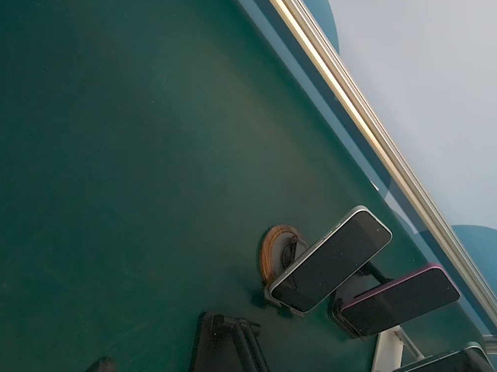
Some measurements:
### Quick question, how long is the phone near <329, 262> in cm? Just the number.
14.5

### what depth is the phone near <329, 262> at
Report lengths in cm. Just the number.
36.8

